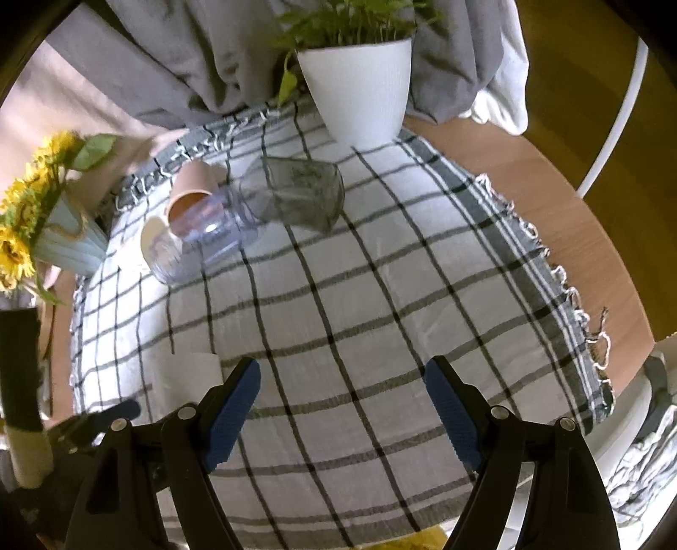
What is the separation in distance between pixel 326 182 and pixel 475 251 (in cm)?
15.8

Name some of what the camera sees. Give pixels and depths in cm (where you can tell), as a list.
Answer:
- sunflower vase [64,237]
- white plant pot [360,89]: 22.6 cm

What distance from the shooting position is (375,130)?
292mm

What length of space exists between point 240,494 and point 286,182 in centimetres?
30.0

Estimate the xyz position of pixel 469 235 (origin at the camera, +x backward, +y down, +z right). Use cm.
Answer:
(-23.8, -5.5, 13.0)

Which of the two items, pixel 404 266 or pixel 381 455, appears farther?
pixel 404 266

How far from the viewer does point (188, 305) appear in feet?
0.850

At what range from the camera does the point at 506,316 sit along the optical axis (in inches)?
7.91

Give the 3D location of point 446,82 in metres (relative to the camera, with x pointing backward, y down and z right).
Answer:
(-0.273, -0.309, 0.156)

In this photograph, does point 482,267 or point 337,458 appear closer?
point 337,458

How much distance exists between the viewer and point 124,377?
0.771ft

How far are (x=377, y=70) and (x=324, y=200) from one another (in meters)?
0.164

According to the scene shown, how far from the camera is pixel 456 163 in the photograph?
287mm

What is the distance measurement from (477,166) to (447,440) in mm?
321

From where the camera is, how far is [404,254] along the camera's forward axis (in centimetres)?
24.1

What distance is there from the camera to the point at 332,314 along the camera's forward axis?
0.753ft

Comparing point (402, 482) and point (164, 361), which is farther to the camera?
point (164, 361)

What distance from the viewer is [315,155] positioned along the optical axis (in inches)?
12.77
